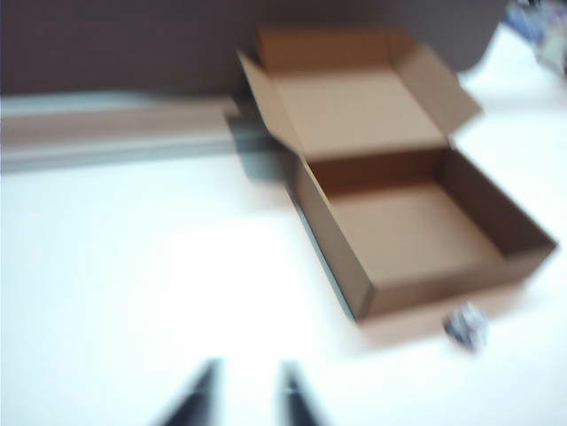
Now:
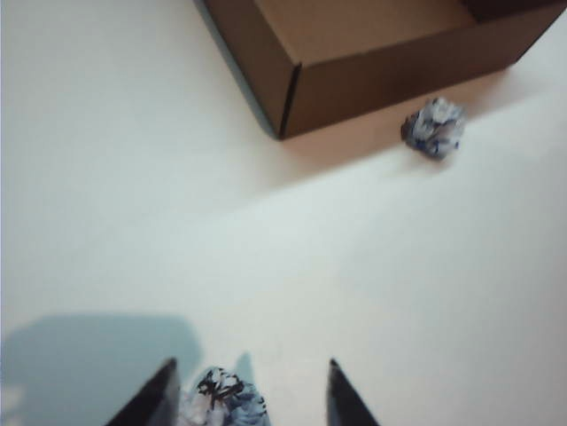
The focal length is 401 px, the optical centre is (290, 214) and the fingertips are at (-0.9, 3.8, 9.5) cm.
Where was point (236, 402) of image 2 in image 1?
out of view
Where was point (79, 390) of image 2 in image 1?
out of view
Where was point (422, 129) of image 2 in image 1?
[458, 328]
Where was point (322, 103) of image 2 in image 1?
[386, 301]
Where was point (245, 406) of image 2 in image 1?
out of view
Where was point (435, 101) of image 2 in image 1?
[466, 308]
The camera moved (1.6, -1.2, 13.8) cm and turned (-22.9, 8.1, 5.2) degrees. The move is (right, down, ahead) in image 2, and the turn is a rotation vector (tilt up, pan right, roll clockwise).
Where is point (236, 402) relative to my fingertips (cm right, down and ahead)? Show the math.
Same point in image 1: out of view, so can't triangulate
Depth by eye ≈ 17.1 cm
Right of the camera = (x − centre x) × depth ÷ focal length = (236 − 290) × 17.1 ÷ 401 = -2.3 cm
Down from the camera = (y − centre y) × depth ÷ focal length = (402 − 214) × 17.1 ÷ 401 = 8.0 cm
Offset = (right, down, depth) − fingertips = (-2.3, 8.0, 17.1) − (-0.9, 3.8, 9.5) = (-1.4, 4.2, 7.6) cm
If I closed now, would that point be between the fingertips? no
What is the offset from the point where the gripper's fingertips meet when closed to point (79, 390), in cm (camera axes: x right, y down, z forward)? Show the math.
Same point in image 1: out of view, so can't triangulate
Depth by eye ≈ 18.0 cm
Right of the camera = (x − centre x) × depth ÷ focal length = (79 − 290) × 18.0 ÷ 401 = -9.5 cm
Down from the camera = (y − centre y) × depth ÷ focal length = (390 − 214) × 18.0 ÷ 401 = 7.9 cm
Offset = (right, down, depth) − fingertips = (-9.5, 7.9, 18.0) − (-0.9, 3.8, 9.5) = (-8.6, 4.1, 8.5) cm
If I closed now, would that point be between the fingertips? no
